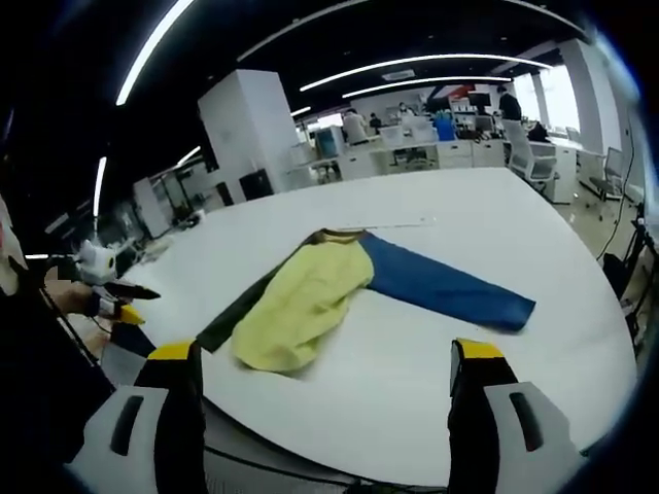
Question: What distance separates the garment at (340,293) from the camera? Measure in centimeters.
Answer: about 39.0cm

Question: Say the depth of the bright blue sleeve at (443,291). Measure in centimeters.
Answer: about 33.2cm

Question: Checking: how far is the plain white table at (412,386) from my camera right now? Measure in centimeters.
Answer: about 21.8cm

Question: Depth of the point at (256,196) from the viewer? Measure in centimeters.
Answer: about 286.7cm

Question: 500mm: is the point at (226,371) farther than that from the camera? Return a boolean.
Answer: false

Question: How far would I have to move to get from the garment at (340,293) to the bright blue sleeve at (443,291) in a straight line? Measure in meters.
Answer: about 0.186m

